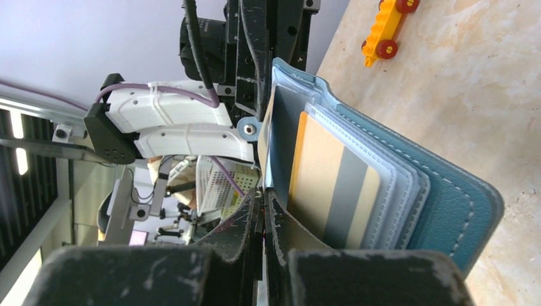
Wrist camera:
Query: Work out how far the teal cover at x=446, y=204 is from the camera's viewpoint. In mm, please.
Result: 66 millimetres
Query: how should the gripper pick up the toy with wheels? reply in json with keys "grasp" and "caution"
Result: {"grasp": "close the fingers across the sides of its body", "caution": "it can roll, so don't nudge it before gripping"}
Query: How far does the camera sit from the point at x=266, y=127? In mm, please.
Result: 169 millimetres
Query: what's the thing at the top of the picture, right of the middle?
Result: a yellow toy car with red wheels
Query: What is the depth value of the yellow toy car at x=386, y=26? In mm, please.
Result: 392 millimetres
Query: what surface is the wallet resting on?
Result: a beige, stone-look tabletop
